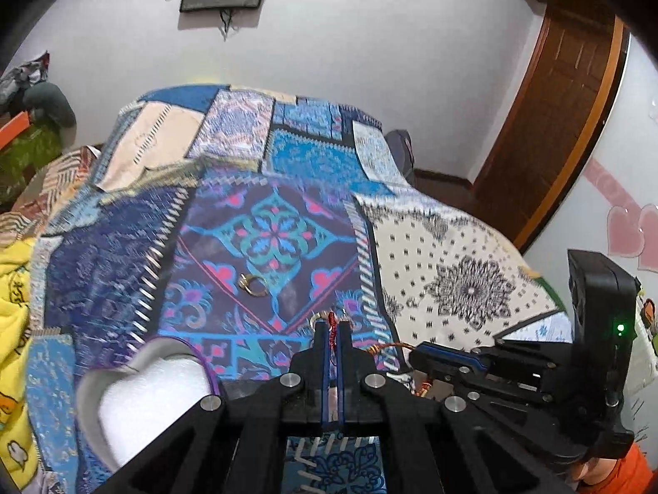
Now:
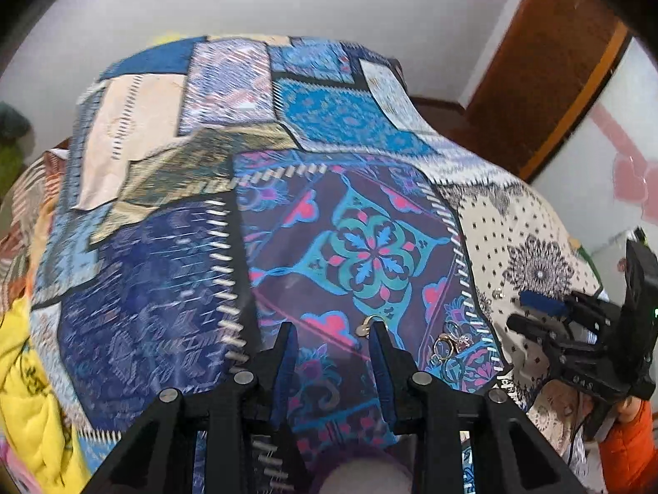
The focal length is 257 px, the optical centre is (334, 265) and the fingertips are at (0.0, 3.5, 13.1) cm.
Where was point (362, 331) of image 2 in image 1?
[241, 283]
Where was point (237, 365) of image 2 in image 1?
[148, 277]
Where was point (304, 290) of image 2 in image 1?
[213, 247]
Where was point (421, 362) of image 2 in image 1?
[290, 326]
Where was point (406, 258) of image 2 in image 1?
[301, 243]
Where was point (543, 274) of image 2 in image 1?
[475, 290]
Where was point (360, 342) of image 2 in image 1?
[239, 291]
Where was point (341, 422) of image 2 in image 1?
[196, 342]
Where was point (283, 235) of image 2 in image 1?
[211, 211]
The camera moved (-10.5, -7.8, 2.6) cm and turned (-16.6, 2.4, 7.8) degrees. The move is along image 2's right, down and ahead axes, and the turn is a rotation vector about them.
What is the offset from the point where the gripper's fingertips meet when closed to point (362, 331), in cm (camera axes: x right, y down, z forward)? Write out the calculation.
In image 1: (241, 283)
Lens distortion: small
With the camera's turn undone = (241, 283) rotated by (16.6, -2.4, -7.8) degrees = (225, 221)
Disparity in x = 225 - 362 = -137 px
Pixels from centre = 225 - 334 = -109 px
Depth = (focal length × move right - pixels from centre × move ahead) / disparity = (257 × (-10.5) - (-109) × 2.6) / (-137) = (-2698.5 - (-283.4)) / (-137) = -2415.1 / (-137) = 17.6 cm
Right of the camera ≈ 2.0 cm
Down from the camera ≈ 4.7 cm
Offset = (right, down, depth) - fingertips = (2.0, 4.7, 17.6) - (0.0, 3.5, 13.1) = (2.0, 1.2, 4.5) cm
Would the fingertips close on that exact spot? no
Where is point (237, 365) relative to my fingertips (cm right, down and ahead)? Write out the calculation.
In image 1: (148, 277)
Lens distortion: significant, but it mostly cancels in the depth
With the camera's turn undone = (148, 277) rotated by (16.6, -2.4, -7.8) degrees = (127, 228)
Disparity in y = 228 - 365 = -137 px
Pixels from centre = 228 - 265 = -37 px
Depth = (focal length × move down - pixels from centre × move ahead) / disparity = (257 × (-7.8) - (-37) × 2.6) / (-137) = (-2004.6 - (-96.2)) / (-137) = -1908.4 / (-137) = 13.9 cm
Right of the camera ≈ -5.9 cm
Down from the camera ≈ 6.1 cm
Offset = (right, down, depth) - fingertips = (-5.9, 6.1, 13.9) - (0.0, 3.5, 13.1) = (-5.9, 2.6, 0.8) cm
Would the fingertips close on that exact spot? no
